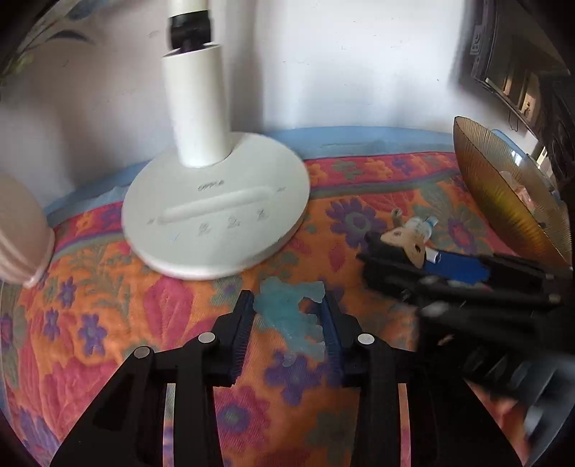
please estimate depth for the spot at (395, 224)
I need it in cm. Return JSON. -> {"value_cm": 16.5}
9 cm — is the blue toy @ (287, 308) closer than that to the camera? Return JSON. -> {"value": false}
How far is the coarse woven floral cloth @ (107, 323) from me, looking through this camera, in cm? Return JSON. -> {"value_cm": 10.4}
